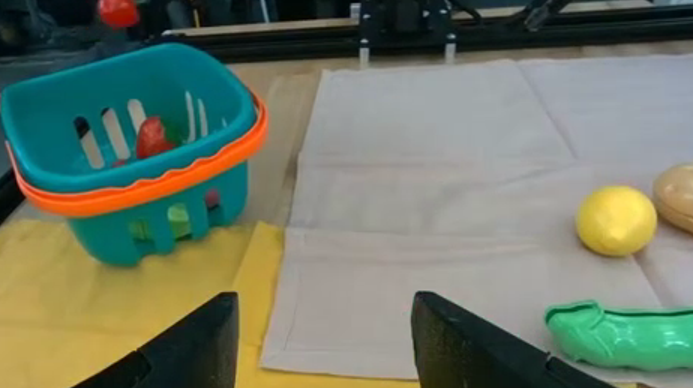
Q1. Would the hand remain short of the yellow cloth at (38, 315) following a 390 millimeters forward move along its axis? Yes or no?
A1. No.

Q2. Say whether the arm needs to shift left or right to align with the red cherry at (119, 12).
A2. left

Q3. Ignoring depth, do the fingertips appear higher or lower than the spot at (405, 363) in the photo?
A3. Higher.

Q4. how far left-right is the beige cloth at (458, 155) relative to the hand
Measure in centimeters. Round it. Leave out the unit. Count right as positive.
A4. 14

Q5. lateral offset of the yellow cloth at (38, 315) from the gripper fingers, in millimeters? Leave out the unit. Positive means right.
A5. -177

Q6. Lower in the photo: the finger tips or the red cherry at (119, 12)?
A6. The finger tips.

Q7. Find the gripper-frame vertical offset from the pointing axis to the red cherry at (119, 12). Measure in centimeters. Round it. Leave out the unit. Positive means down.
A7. -8

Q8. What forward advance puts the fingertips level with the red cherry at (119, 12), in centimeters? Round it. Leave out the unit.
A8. 27

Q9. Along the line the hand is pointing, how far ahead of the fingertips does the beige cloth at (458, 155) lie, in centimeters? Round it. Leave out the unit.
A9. 33

